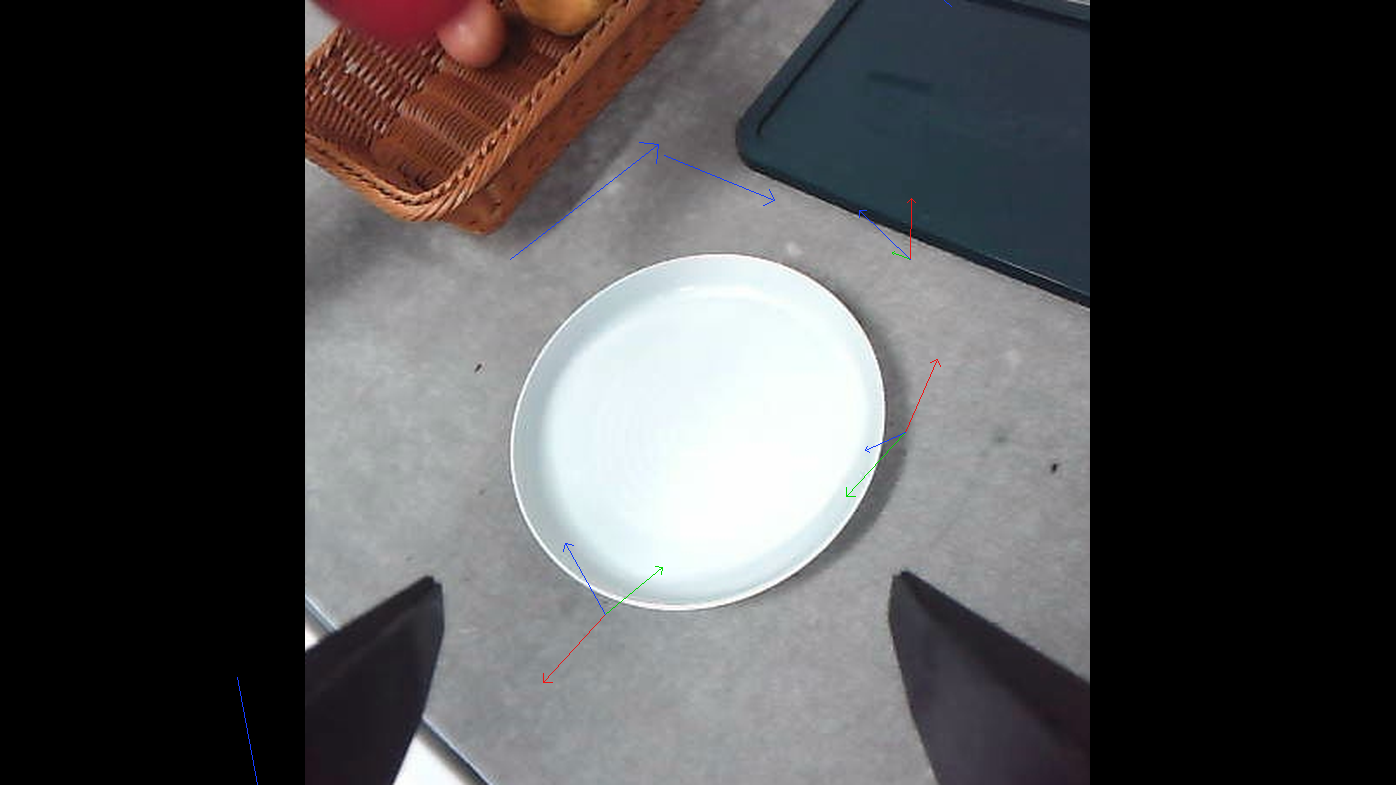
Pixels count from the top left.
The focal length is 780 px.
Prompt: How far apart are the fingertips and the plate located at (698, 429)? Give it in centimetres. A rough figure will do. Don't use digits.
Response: Twenty-six centimetres

